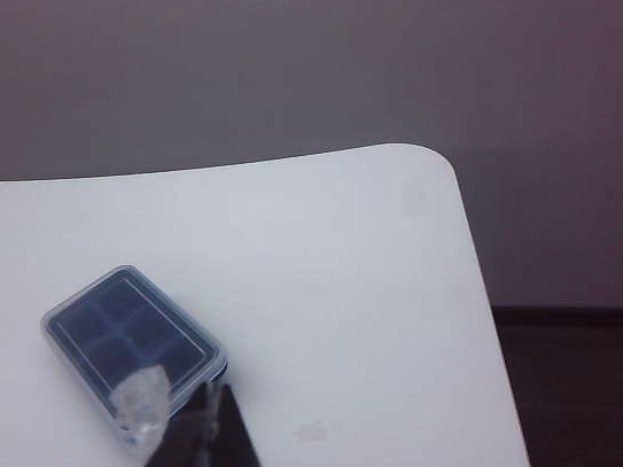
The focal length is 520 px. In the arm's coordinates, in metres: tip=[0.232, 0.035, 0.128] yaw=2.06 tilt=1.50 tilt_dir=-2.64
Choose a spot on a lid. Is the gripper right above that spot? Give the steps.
Lid: at (131, 331)
Spot straight below the gripper: below the picture
Gap right in the picture ≈ -0.098 m
Gap up in the picture ≈ 0.147 m
Picture right, in the arm's axes = (cos(yaw), sin(yaw)) = (cos(2.06), sin(2.06)) = (-0.470, 0.883)
Picture up, in the arm's axes = (-sin(yaw), cos(yaw)) = (-0.883, -0.470)
Move = gap right × picture right + gap up × picture up = -0.098 × (-0.470, 0.883) + 0.147 × (-0.883, -0.470) = (-0.084, -0.156) m
Target = tip + move = (0.232, 0.035) + (-0.084, -0.156) = (0.148, -0.121) m
Distance to move = √((-0.084)² + (-0.156)²) = 0.177 m
Lined up (within 0.02 m)? 0.177 ≥ 0.02, so no
